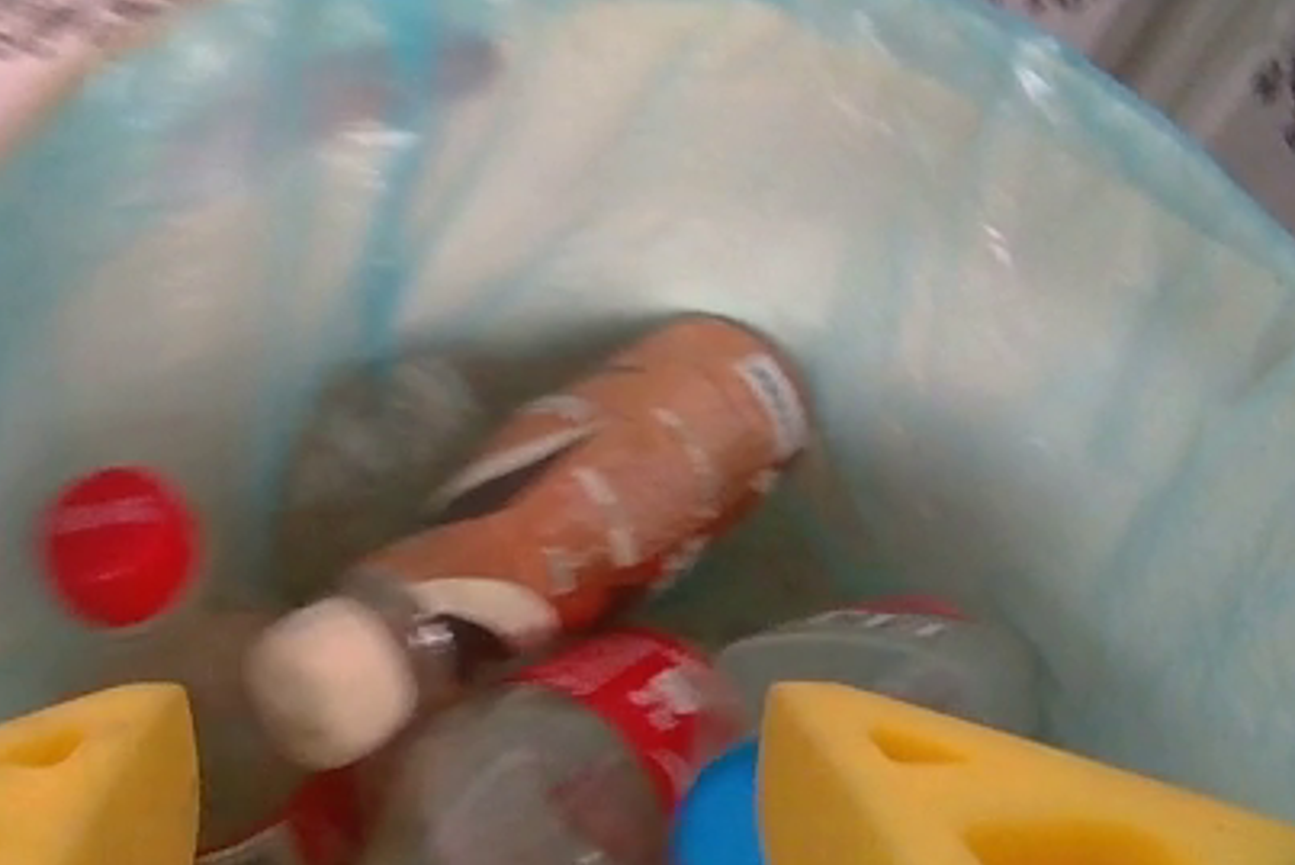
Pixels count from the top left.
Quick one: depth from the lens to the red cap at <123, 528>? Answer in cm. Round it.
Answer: 25 centimeters
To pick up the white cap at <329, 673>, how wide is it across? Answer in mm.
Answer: 33 millimeters
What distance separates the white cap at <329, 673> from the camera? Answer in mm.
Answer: 259 millimeters
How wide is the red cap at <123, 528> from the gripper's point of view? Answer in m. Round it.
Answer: 0.03 meters
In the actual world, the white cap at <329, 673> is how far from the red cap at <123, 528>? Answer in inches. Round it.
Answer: 2 inches
